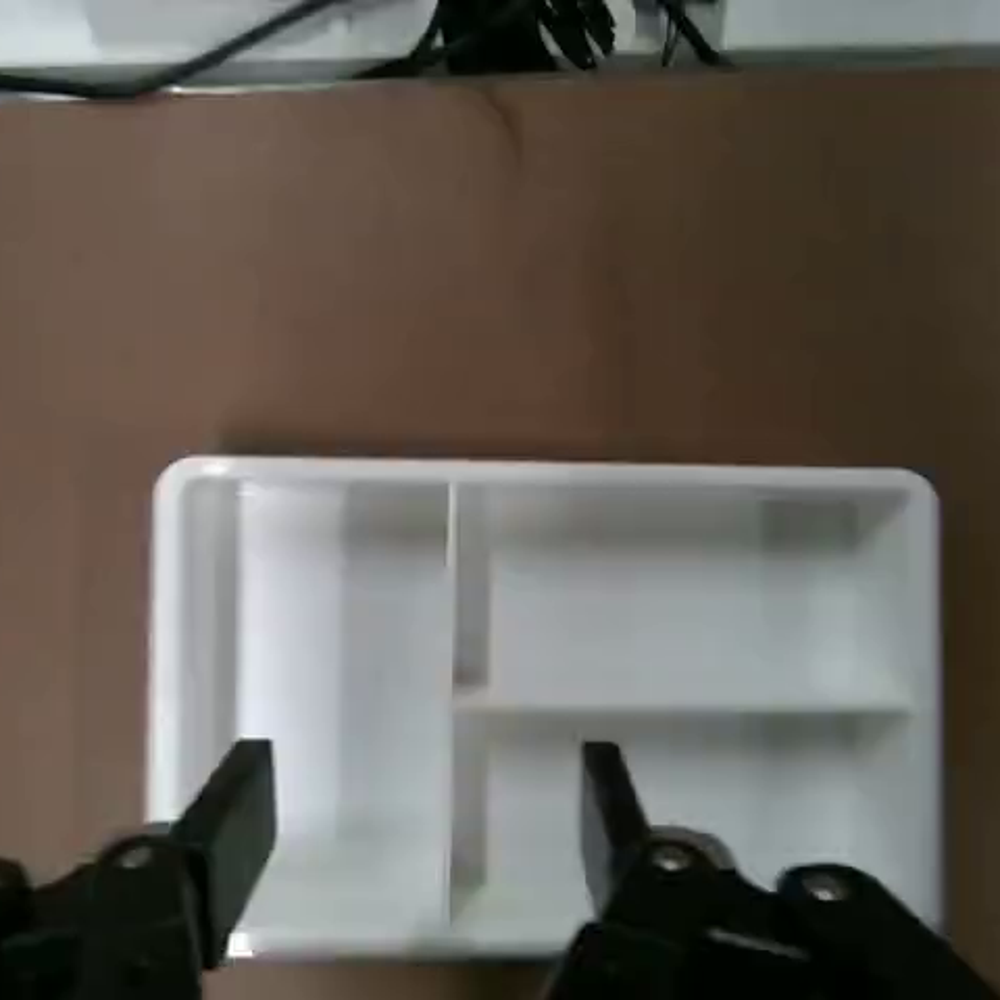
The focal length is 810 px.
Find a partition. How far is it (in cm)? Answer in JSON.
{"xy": [553, 696], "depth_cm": 27.2}
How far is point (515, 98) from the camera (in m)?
0.279
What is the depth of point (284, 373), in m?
0.274
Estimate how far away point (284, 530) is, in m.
0.270
